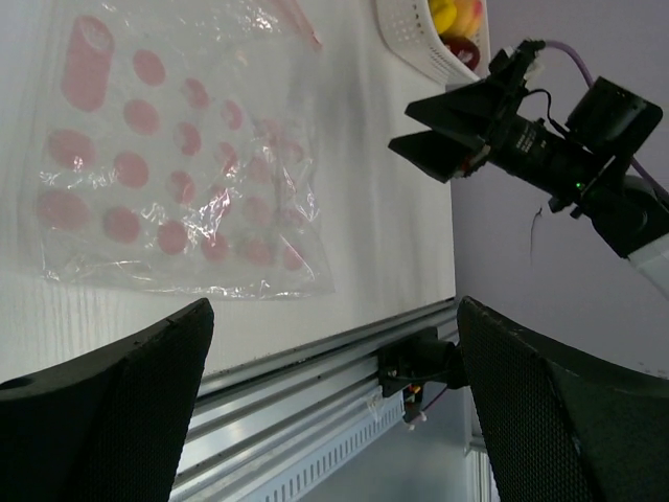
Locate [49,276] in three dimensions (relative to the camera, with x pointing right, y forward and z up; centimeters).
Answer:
(-17.2, 24.5, -1.8)

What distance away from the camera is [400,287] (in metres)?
0.630

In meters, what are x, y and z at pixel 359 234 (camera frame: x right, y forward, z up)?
(0.031, 0.532, 0.017)

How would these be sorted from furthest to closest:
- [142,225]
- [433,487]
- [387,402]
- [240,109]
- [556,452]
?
[433,487]
[387,402]
[240,109]
[142,225]
[556,452]

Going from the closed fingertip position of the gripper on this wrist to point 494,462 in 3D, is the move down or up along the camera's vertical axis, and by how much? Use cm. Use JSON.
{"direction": "down", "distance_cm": 4.1}

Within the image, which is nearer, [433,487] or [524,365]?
[524,365]

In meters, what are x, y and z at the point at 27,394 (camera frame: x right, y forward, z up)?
(-0.047, 0.062, -0.022)

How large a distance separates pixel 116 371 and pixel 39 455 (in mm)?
22

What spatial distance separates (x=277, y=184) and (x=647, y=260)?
372 mm

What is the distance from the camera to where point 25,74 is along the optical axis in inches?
9.39

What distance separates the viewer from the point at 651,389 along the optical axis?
0.206ft

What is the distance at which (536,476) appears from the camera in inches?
3.44

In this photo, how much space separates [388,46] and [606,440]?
0.651 m

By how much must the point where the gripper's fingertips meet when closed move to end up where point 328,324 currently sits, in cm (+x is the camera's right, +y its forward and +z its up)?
(-0.6, 32.3, -7.1)

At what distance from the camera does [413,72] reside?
69.3 centimetres

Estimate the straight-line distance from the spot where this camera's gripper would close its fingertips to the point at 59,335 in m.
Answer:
0.197

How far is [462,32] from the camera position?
75.3 centimetres

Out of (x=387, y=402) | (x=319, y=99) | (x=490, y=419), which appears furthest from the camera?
(x=387, y=402)

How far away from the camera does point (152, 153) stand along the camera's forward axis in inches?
11.84

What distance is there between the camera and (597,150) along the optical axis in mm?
383

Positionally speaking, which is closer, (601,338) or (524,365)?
(524,365)

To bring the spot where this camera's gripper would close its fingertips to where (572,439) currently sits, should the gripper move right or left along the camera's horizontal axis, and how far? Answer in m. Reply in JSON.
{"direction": "right", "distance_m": 0.046}

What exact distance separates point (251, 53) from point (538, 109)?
0.653m

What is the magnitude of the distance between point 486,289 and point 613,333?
0.789 feet

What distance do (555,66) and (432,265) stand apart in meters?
0.463

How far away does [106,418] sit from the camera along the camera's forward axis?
0.258 feet

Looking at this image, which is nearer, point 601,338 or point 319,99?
point 319,99
